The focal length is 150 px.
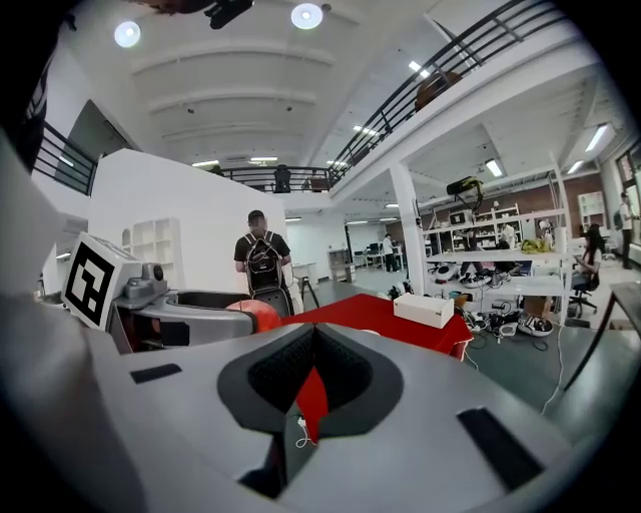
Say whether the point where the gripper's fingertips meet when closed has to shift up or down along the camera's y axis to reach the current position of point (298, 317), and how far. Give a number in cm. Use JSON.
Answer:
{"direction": "down", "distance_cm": 34.1}

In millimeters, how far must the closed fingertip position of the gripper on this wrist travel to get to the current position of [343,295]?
3542

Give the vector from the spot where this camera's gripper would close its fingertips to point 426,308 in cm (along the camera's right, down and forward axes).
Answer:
(44.4, 17.6, 41.8)

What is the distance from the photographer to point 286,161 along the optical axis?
6620mm

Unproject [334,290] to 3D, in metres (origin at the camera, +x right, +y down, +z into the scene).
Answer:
(0.403, 1.035, 4.059)

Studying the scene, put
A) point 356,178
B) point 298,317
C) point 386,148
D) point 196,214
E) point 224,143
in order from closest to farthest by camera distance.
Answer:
point 298,317 < point 196,214 < point 386,148 < point 356,178 < point 224,143

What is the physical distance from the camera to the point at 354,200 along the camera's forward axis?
4796 millimetres

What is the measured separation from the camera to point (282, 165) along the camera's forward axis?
13.423 feet

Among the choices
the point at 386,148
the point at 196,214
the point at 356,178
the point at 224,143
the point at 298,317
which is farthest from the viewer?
the point at 224,143

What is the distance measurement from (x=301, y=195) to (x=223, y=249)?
2.718 metres

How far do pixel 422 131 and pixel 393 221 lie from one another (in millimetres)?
5415

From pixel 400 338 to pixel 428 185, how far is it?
15.511 ft

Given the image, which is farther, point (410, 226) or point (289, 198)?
point (289, 198)

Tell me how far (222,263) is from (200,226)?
0.641 metres

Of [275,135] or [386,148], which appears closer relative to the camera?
[386,148]

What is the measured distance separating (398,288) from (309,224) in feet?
12.697

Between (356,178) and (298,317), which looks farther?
(356,178)

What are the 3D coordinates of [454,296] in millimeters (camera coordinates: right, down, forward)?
(2437, 793, 2149)

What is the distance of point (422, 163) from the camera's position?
259.7cm

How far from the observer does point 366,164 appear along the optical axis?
2.714 metres

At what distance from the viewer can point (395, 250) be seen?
19.677 ft

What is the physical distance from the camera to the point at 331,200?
14.398ft

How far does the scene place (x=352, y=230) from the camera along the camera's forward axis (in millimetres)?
6407

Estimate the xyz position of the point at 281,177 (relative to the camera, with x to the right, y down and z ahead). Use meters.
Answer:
(-1.086, -2.167, 4.089)

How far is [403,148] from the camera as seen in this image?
1935mm

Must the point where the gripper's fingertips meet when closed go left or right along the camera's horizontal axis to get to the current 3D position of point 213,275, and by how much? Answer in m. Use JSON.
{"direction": "left", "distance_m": 1.503}

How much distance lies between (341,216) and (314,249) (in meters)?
1.712
